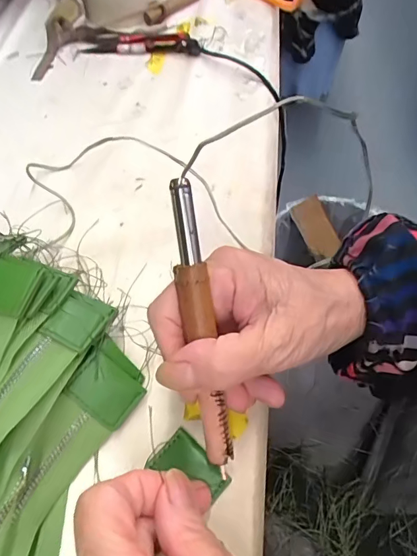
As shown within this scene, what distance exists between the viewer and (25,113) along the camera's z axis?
0.360 m

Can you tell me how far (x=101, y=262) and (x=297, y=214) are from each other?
57.7 centimetres

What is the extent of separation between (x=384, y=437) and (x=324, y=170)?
1.165 metres

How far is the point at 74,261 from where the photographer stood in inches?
10.89

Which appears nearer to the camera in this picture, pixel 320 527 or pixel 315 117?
pixel 320 527

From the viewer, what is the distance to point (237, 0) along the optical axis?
409 mm

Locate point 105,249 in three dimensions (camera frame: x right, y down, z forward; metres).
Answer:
(-0.067, -0.018, 0.284)

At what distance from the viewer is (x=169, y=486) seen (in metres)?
0.170

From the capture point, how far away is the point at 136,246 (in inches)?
11.21

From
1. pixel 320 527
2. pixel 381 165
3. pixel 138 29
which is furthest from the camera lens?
pixel 381 165

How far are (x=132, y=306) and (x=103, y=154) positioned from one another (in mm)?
131

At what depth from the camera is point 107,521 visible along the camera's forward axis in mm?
144

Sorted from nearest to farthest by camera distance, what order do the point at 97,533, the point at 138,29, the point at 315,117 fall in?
the point at 97,533 → the point at 138,29 → the point at 315,117

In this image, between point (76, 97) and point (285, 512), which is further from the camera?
point (76, 97)

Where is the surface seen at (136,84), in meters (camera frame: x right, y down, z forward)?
(-0.060, -0.162, 0.361)

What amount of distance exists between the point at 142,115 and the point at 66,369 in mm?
223

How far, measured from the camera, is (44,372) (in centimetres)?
19.6

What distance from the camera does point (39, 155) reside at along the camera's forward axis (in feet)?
1.114

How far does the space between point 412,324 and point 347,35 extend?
0.876 meters

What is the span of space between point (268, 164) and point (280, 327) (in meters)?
0.162

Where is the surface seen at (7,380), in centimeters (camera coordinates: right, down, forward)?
(-9.0, 4.6, 19.4)

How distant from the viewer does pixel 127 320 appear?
0.255 m

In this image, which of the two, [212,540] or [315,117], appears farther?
[315,117]
